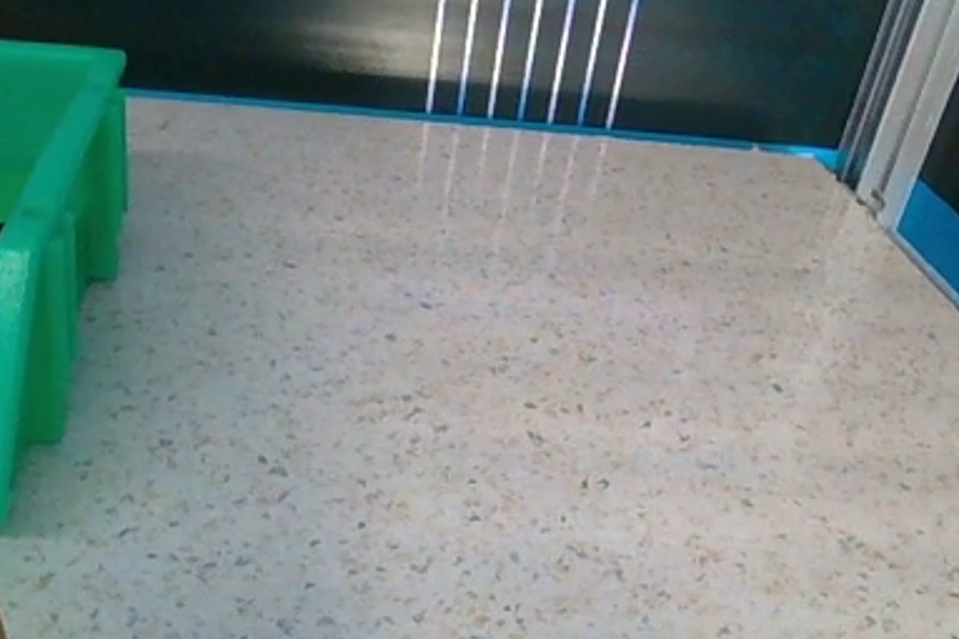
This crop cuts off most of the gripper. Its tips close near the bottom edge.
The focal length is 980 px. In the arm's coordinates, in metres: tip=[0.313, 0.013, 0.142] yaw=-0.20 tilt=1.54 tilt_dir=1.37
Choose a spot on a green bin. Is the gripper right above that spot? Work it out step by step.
Green bin: at (41, 294)
Spot straight below the gripper: below the picture
Error right in the picture ≈ -0.106 m
Error up in the picture ≈ 0.153 m
Picture right, in the arm's axes = (cos(yaw), sin(yaw)) = (cos(-0.20), sin(-0.20)) = (0.980, -0.199)
Picture up, in the arm's axes = (-sin(yaw), cos(yaw)) = (0.199, 0.980)
Move = error right × picture right + error up × picture up = -0.106 × (0.980, -0.199) + 0.153 × (0.199, 0.980) = (-0.073, 0.171) m
Goal = tip + move = (0.313, 0.013) + (-0.073, 0.171) = (0.240, 0.184) m
Length of the move = √((-0.073)² + 0.171²) = 0.186 m
Lined up (within 0.02 m)? 0.186 ≥ 0.02, so no
